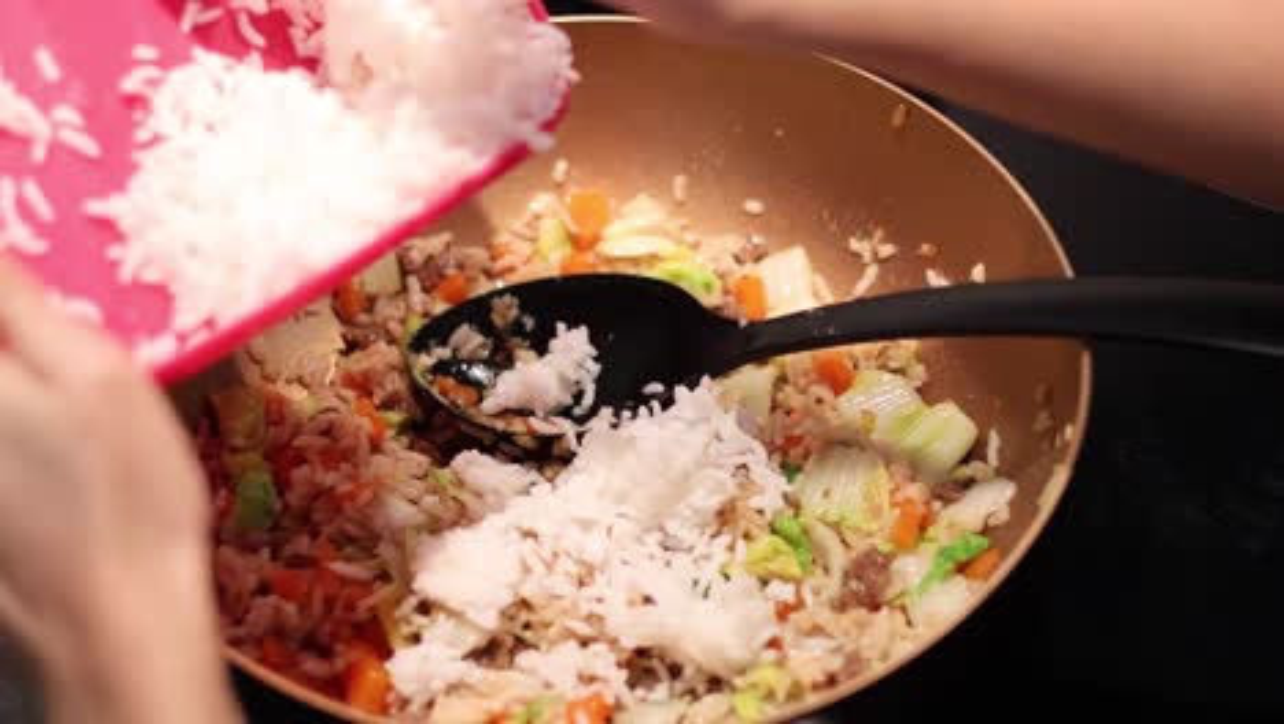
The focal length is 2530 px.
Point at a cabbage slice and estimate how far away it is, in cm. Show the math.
Position in the image: (846, 489)
Endpoints: (799, 475), (890, 503)
Span in the image = √((890 - 799)² + (503 - 475)²) = 95 px
Physical span ≈ 2.9 cm
Depth = focal length × physical span / span in the image = 2530 × 2.9 / 95 = 77.2 cm
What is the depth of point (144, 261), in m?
0.63
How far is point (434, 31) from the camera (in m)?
0.68
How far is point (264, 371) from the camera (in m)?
0.80
